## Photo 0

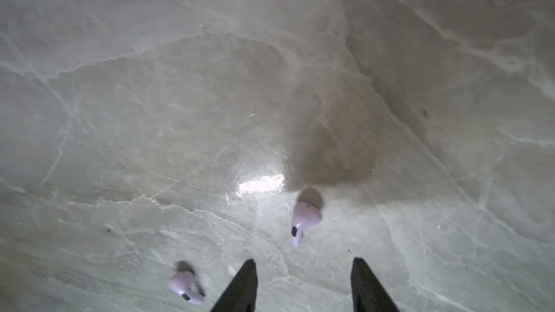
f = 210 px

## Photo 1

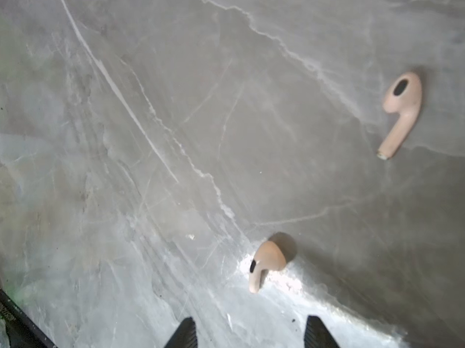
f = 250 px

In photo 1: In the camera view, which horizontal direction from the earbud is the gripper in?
left

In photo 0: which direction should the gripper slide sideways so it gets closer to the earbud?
left

